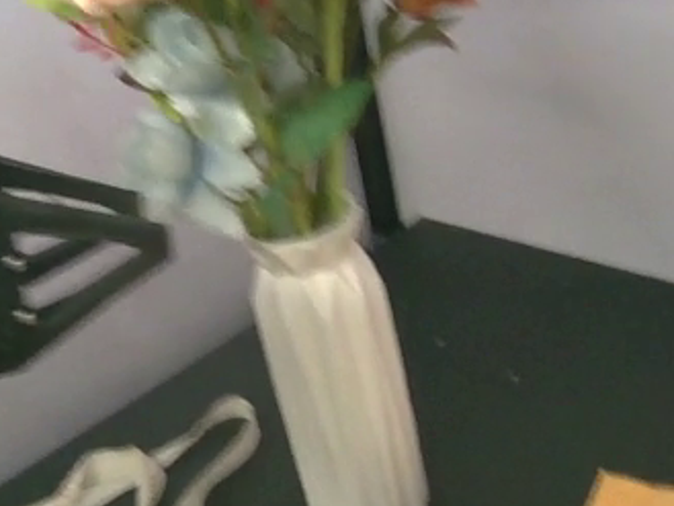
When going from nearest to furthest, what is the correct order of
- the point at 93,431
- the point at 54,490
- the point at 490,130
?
the point at 54,490, the point at 93,431, the point at 490,130

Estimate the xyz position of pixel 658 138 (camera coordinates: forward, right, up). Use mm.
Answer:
(698, 262, 93)

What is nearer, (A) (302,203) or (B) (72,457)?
(A) (302,203)

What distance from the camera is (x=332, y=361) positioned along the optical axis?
1.518 ft

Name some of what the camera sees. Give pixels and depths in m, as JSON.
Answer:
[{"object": "vase", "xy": [343, 390], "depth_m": 0.474}]

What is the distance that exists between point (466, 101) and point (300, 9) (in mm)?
479

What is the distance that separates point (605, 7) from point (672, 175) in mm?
149

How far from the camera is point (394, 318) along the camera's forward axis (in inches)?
30.90

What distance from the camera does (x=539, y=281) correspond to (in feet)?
2.589

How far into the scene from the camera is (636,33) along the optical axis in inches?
26.45

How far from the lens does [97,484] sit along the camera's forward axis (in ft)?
2.110

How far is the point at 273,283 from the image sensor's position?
18.02 inches

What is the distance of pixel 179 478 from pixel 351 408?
0.224m

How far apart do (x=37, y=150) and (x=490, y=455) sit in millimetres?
463

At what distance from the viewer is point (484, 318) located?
75.5 centimetres

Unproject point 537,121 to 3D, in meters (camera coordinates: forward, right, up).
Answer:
(0.782, 0.185, 0.121)

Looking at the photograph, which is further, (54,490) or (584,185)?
(584,185)

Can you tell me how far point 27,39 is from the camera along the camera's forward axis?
2.211 feet
